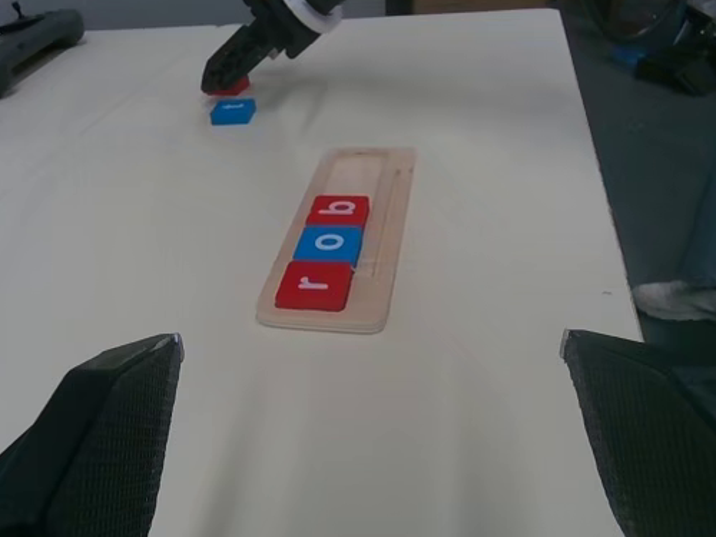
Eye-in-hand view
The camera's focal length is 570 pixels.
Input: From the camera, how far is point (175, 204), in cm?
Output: About 36.0 centimetres from the camera.
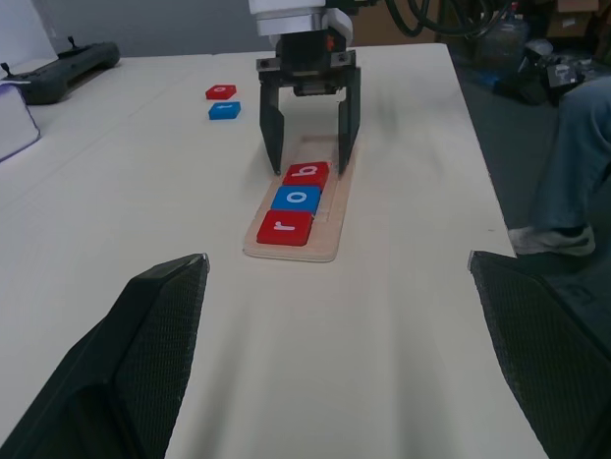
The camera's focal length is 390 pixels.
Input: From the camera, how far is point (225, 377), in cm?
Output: About 18.3 centimetres from the camera.
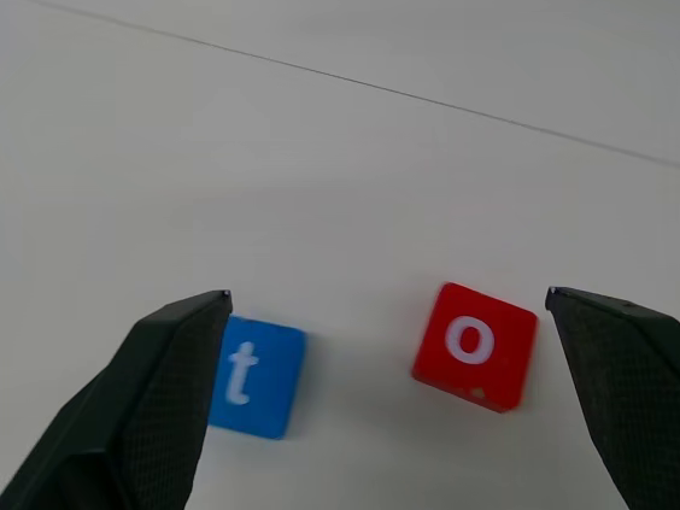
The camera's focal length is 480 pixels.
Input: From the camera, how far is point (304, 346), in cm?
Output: About 14.2 centimetres from the camera.
